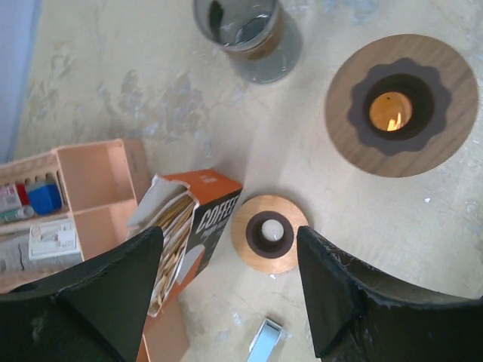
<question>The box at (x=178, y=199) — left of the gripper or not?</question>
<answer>Yes.</answer>
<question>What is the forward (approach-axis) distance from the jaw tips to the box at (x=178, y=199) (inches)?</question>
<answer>About 4.8 inches along the axis.</answer>
